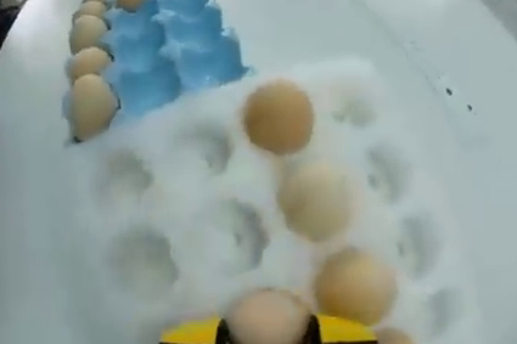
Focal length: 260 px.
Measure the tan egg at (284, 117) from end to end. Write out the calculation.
Physical span ≈ 3.9 cm
Edge pixels: (243, 117), (313, 117)
Span in the image = 313 − 243 = 70 px
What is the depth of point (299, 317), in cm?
10.0
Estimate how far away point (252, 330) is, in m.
0.095
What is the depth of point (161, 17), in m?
0.157
